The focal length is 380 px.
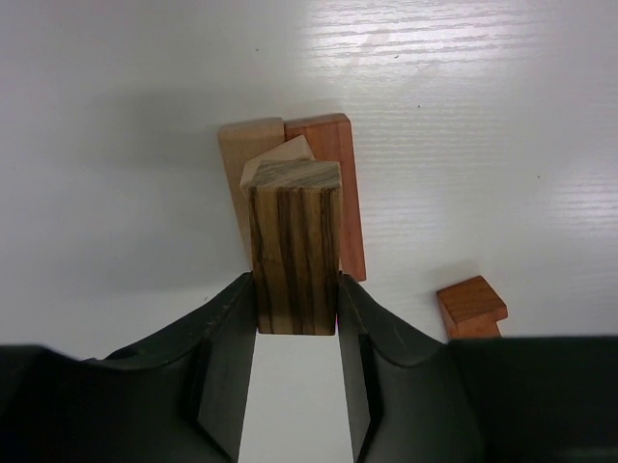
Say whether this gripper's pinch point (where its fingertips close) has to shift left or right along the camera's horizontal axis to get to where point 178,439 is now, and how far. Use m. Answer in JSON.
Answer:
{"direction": "left", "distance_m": 0.017}

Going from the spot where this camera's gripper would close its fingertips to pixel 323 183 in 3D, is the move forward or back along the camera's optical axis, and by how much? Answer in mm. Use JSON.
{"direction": "back", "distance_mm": 27}

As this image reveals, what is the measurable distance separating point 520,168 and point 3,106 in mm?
250

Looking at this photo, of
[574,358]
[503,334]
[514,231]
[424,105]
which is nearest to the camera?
[574,358]

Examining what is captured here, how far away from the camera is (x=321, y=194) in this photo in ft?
0.391

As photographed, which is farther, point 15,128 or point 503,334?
point 503,334

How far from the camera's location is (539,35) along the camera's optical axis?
0.169 meters

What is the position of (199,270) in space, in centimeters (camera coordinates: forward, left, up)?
(21.4, 6.4, -2.2)

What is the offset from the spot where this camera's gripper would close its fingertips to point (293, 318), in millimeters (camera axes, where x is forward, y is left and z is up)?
(-10, 0, -13)

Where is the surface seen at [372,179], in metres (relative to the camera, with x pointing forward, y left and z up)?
(0.196, -0.031, 0.027)

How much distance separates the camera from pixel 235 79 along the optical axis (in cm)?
16.8

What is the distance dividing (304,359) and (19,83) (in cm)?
21.3

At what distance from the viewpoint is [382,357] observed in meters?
0.062

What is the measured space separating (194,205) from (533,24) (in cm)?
18.0

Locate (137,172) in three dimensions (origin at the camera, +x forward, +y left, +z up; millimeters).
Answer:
(184, 86, 29)

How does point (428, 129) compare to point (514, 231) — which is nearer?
point (428, 129)

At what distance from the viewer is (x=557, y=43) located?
6.73 inches

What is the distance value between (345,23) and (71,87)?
0.401 ft

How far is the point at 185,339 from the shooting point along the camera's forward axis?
0.081 m

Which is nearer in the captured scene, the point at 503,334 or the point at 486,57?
the point at 486,57

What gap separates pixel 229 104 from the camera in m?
0.173

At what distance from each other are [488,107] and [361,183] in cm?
7.1

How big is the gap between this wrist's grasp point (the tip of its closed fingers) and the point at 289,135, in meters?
0.065

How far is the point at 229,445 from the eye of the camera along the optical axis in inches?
3.86

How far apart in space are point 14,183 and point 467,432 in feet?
0.727

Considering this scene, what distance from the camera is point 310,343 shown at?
0.247 meters

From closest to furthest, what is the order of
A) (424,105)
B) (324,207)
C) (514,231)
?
1. (324,207)
2. (424,105)
3. (514,231)
